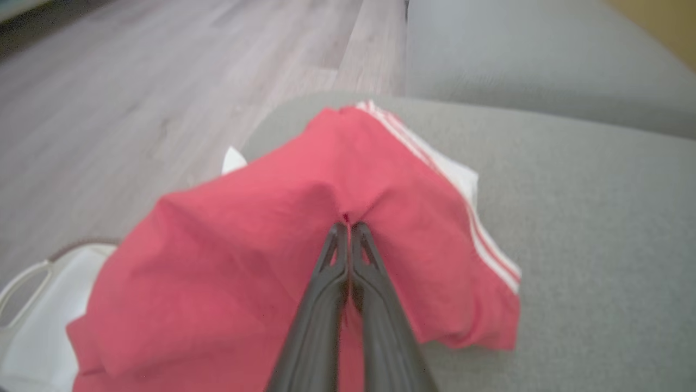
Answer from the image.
### How far into the scene is pixel 597,134, counting from the camera? Round it. Tell me briefly.
From where the picture was taken, pixel 597,134 is about 0.29 metres away.

### Depth reading at the wooden floor seen at 136,98? Round it. Tell me briefly.
The distance from the camera to the wooden floor seen at 136,98 is 0.94 metres.

### Pixel 540,189 and pixel 593,96: which is further from the camera? Tell me briefly.
Between pixel 540,189 and pixel 593,96, the object deeper in the scene is pixel 593,96.

